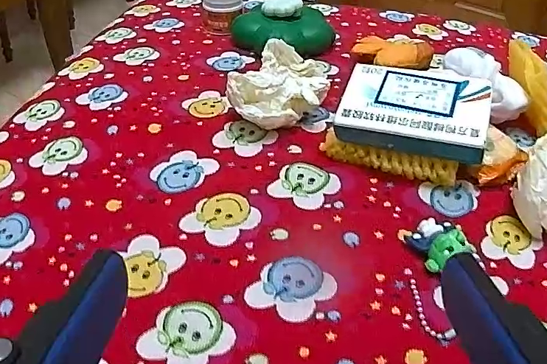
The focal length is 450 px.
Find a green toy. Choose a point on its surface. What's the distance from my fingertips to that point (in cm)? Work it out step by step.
Where the fingertips would meet: pixel (286, 251), depth ≈ 13.1 cm
Green toy: pixel (281, 16), depth ≈ 40.9 cm
Ahead = object depth − fingertip depth = 40.9 − 13.1 = 27.8 cm
Right of the fingertips ≈ -0.4 cm
Down from the fingertips ≈ -14.2 cm
Distance = √(ahead² + right² + down²) = √(27.8² + (-0.4)² + (-14.2)²) = 31.2 cm
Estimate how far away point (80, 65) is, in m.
0.374
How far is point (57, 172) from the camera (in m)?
0.257
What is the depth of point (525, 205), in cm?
22.1
